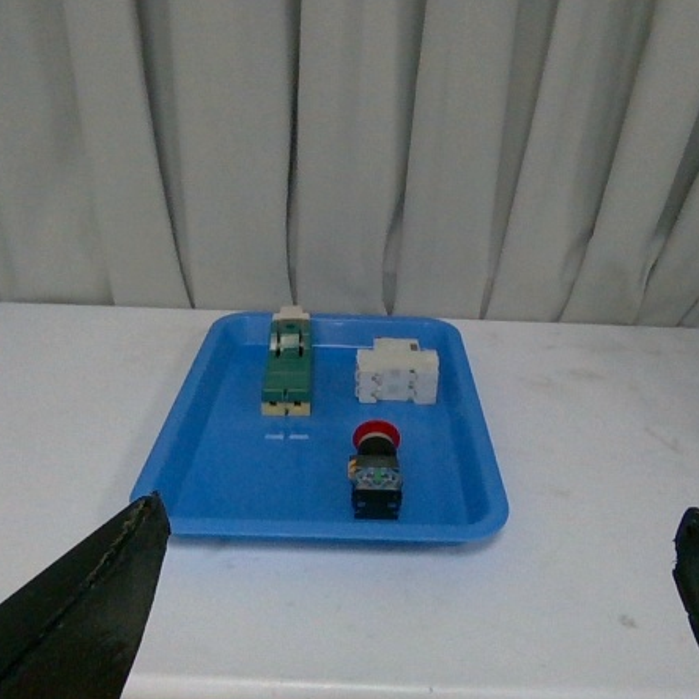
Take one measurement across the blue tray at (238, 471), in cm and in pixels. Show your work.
Real size ≈ 26.1 cm
Edges: (164, 423), (487, 432)
Size in pixels = √((487 − 164)² + (432 − 423)²) = 323 px
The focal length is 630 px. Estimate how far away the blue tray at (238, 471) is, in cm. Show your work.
Distance = focal length × real size ÷ size in pixels = 630 × 26.1 ÷ 323 = 50.9 cm
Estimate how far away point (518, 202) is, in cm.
66.4
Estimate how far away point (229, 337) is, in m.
0.659
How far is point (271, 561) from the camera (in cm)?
43.0
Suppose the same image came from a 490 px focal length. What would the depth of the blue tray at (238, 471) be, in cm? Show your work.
Distance = focal length × real size ÷ size in pixels = 490 × 26.1 ÷ 323 = 39.6 cm
